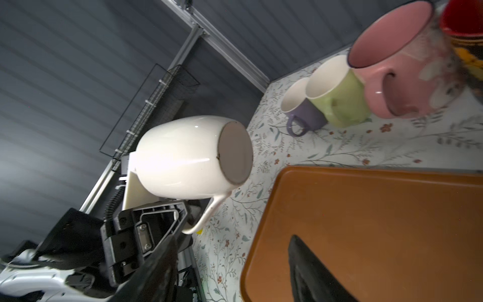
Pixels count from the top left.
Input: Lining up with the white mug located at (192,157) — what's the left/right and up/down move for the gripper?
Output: 3.0 cm to the left / 2.1 cm up
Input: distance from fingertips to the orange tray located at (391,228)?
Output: 23.0 cm
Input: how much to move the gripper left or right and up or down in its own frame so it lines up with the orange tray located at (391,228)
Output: 19.7 cm to the right / 8.8 cm down
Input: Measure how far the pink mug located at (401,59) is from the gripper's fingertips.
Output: 25.3 cm
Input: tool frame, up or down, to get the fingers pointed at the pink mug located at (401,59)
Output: up
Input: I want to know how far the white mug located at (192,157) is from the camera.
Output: 13.2 cm
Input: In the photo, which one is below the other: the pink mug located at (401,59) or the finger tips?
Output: the finger tips
